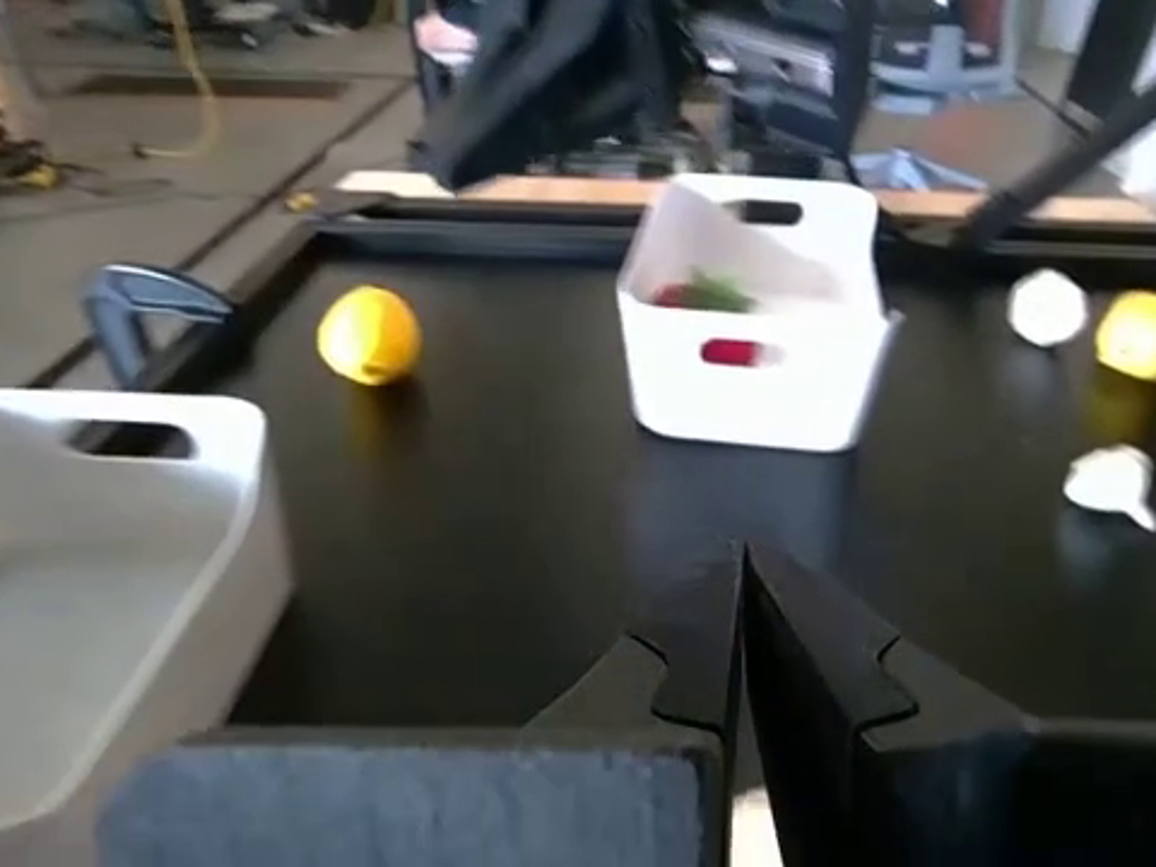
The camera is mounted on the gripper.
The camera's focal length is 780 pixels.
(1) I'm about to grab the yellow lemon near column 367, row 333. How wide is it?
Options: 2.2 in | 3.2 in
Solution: 2.2 in
